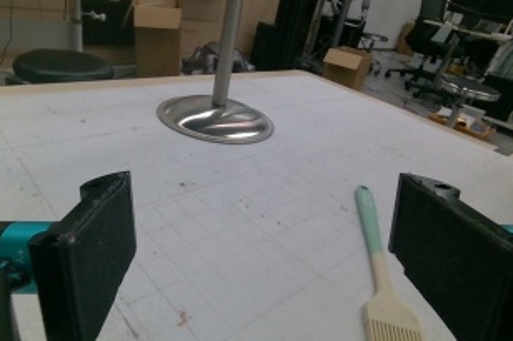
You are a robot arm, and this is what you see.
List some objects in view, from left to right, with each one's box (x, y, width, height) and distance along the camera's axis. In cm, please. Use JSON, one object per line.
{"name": "black round stool", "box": [13, 48, 100, 35], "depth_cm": 115.4}
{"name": "cardboard box", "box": [182, 20, 40, 38], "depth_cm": 281.5}
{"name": "cardboard box", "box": [323, 47, 48, 43], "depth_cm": 282.7}
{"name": "cardboard box", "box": [395, 23, 20, 34], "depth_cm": 421.9}
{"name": "cardboard box", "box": [428, 113, 68, 27], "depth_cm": 254.5}
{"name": "black round stool", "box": [440, 73, 60, 55], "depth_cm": 198.2}

